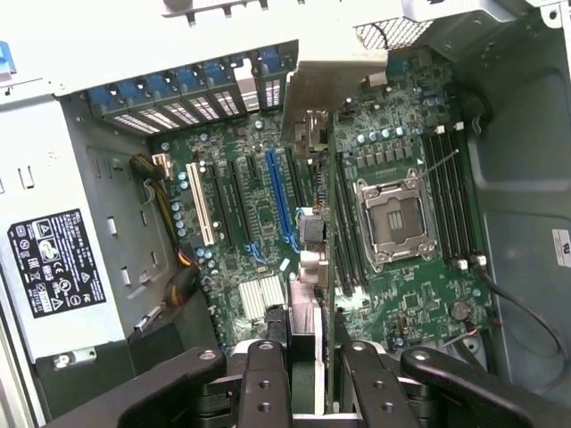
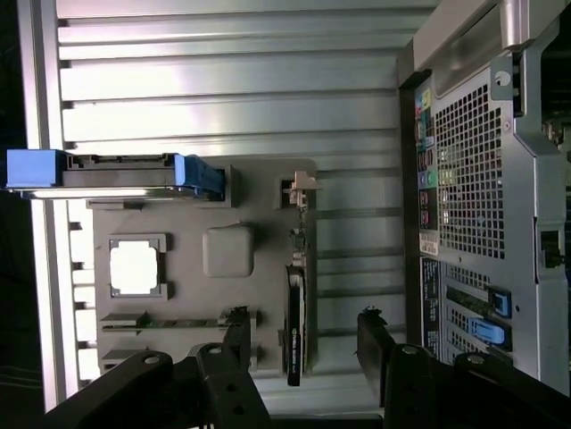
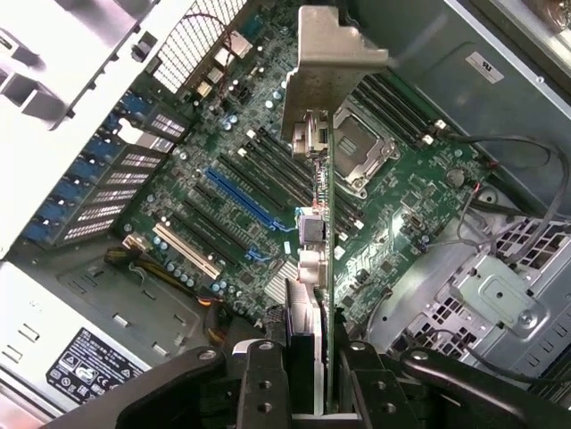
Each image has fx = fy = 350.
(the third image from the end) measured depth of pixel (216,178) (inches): 14.4
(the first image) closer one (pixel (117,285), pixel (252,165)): pixel (117,285)
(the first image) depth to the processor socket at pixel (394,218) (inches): 14.8
